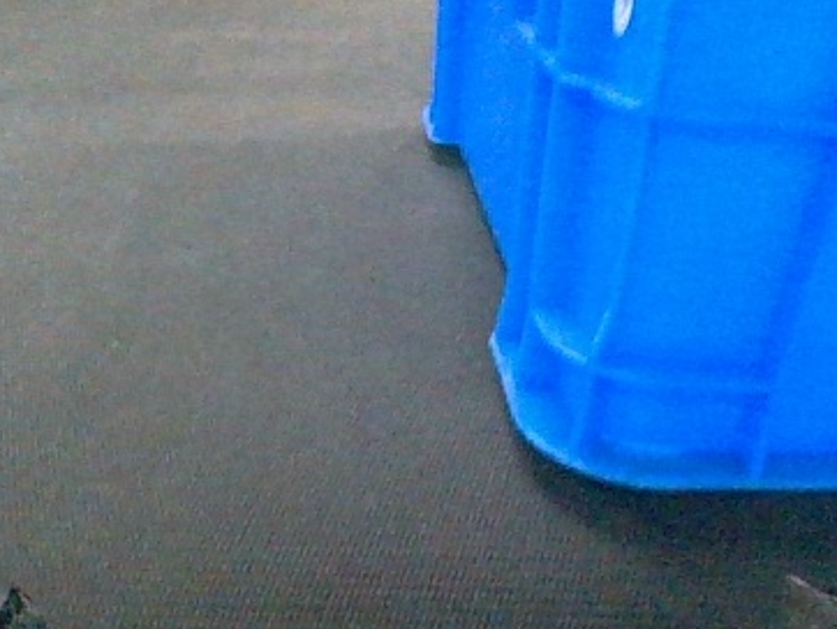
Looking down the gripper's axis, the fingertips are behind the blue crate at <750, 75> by 4.2 in.
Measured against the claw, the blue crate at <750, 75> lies right.
